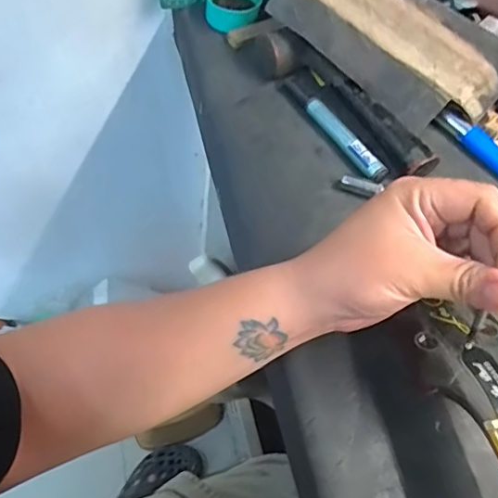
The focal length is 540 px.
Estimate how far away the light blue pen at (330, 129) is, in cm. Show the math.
Opposite edges: (286, 80), (383, 180)
Actual size across the line of sight ≈ 13.2 cm
Size in the image = √((383 - 286)² + (180 - 80)²) = 139 px
Distance = focal length · actual size / size in the image = 540 · 13.2 / 139 = 51.3 cm
